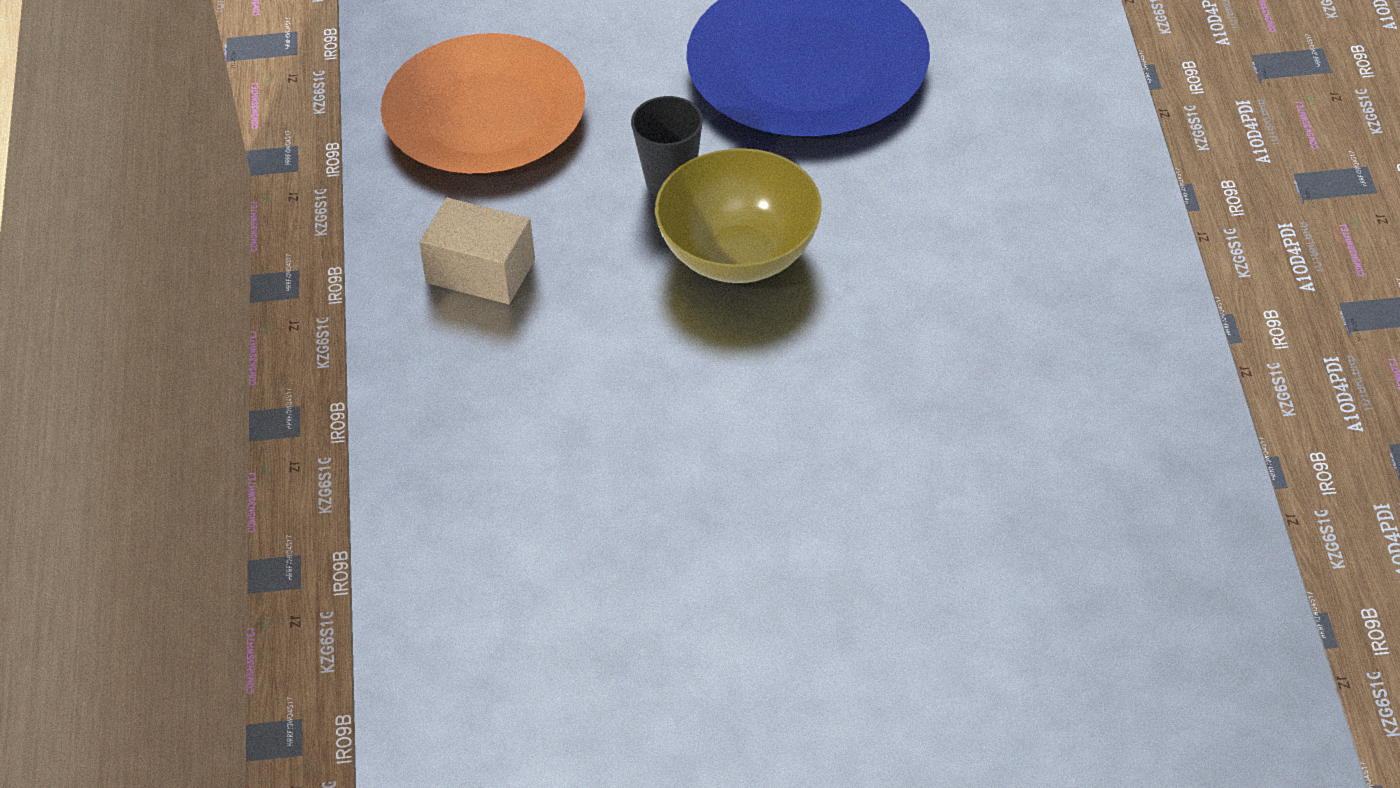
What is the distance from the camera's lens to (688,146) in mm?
2718

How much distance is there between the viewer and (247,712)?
3249 millimetres

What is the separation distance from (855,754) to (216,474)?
113.8 centimetres

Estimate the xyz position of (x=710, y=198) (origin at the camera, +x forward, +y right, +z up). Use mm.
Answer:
(2743, 11, 197)

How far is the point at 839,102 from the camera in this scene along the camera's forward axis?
2.856 metres

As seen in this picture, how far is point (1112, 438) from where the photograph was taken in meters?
2.548

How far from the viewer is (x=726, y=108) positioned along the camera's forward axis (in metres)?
2.836

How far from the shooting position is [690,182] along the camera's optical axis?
272.9cm

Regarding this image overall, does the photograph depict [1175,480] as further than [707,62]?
No

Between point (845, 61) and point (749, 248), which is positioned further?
point (845, 61)

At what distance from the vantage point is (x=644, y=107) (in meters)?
2.747

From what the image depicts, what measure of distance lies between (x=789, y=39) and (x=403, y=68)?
41.4 centimetres

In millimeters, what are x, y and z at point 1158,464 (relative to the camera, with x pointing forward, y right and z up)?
(2525, 426, -65)

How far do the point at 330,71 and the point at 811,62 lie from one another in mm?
1285

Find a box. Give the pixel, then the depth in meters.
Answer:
[477, 250], 2.654 meters

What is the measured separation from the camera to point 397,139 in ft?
9.252

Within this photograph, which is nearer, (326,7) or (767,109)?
(767,109)

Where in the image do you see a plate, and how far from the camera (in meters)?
(483, 103), 2.874 meters

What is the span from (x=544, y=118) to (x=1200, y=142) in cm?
131.1
